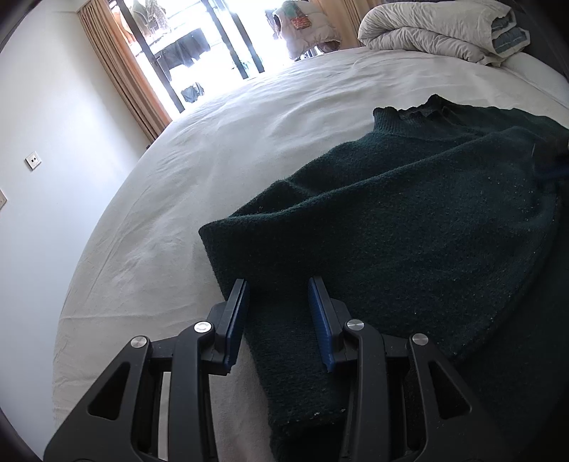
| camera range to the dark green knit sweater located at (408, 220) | 129 mm. |
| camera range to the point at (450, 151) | 148 mm. |
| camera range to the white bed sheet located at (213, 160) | 320 mm. |
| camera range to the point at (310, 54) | 1530 mm. |
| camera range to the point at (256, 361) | 102 mm. |
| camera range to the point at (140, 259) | 217 mm. |
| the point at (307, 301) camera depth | 123 mm. |
